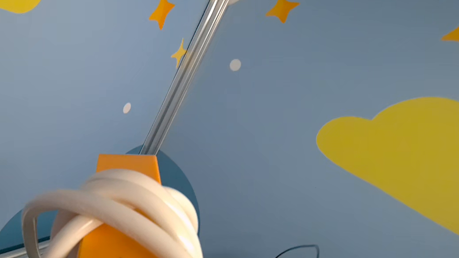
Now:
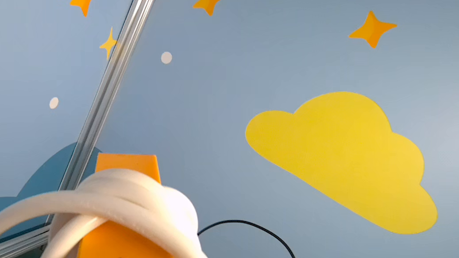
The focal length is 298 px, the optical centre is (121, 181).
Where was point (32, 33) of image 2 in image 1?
[116, 46]
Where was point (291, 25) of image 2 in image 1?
[372, 29]
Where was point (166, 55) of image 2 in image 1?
[235, 63]
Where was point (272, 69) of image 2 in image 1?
[349, 75]
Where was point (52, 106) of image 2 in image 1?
[125, 111]
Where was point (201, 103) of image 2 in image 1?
[270, 108]
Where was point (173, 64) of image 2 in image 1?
[242, 72]
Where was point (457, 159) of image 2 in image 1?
out of view
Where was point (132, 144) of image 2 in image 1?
[197, 147]
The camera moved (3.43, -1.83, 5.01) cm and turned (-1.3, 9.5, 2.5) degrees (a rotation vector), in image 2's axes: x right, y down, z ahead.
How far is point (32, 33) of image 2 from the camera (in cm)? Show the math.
In image 1: (116, 46)
Lens distortion: small, but non-square pixels can throw off triangulation
Depth by eye: about 46.6 cm
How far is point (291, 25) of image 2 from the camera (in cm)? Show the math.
In image 1: (372, 29)
Lens distortion: small, but non-square pixels can throw off triangulation
Depth by eye: about 56.4 cm
